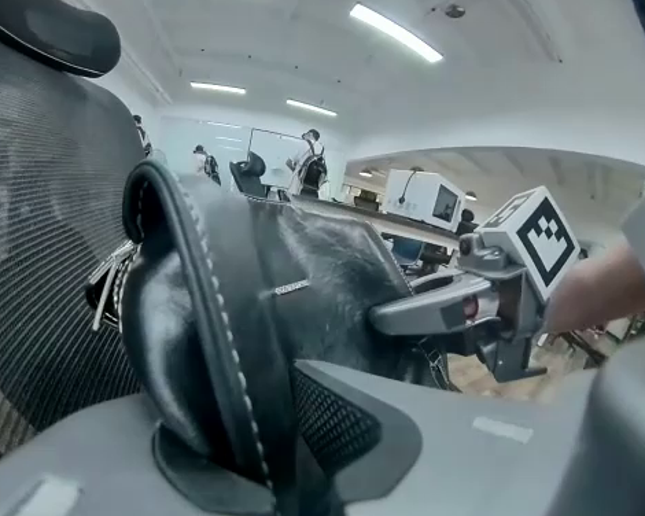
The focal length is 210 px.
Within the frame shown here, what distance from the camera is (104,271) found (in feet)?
0.358

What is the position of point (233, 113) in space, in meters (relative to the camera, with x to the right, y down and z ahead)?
(-2.091, -3.771, 4.371)

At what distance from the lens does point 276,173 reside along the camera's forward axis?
330.1 cm

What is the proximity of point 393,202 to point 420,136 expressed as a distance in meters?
3.538

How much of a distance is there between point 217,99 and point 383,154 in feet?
13.981

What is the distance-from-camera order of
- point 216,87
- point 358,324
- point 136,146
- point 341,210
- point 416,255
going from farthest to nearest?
1. point 216,87
2. point 416,255
3. point 341,210
4. point 136,146
5. point 358,324

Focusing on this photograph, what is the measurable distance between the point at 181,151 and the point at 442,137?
5672 millimetres

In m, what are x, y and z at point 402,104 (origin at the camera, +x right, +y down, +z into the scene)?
(1.775, -3.121, 3.760)

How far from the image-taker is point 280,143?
3.189m

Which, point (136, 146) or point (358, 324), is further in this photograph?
point (136, 146)

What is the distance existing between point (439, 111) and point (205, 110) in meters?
5.173

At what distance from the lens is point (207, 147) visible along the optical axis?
4378 millimetres

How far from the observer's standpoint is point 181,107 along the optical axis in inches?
149.53

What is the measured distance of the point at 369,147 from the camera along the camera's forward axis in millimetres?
4926

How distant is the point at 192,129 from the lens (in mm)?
4131

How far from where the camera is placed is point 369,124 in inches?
187.74

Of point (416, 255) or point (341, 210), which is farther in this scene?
point (416, 255)

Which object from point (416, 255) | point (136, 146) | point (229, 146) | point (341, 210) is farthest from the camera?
point (229, 146)

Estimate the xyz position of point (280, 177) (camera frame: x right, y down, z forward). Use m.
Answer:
(-0.671, -1.368, 3.330)

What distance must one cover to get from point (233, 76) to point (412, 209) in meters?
5.426

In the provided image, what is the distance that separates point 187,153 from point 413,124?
5.189 metres

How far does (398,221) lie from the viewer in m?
0.857

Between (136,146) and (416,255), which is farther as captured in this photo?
(416,255)
